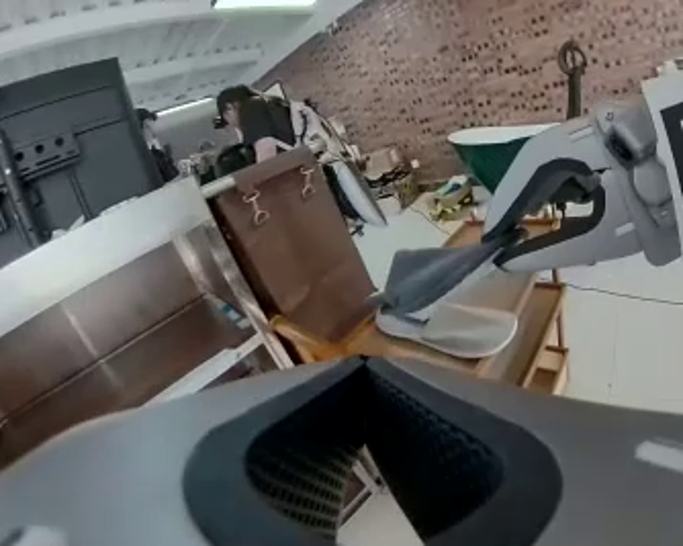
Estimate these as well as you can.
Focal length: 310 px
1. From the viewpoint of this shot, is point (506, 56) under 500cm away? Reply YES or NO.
YES
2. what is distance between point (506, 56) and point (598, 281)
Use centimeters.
229.9
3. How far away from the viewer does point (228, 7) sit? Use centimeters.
198.2
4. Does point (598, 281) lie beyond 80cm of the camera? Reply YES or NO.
YES
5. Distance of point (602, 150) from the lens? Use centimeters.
13.9
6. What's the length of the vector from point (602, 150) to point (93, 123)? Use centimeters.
133.0
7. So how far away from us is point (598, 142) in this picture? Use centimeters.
13.9
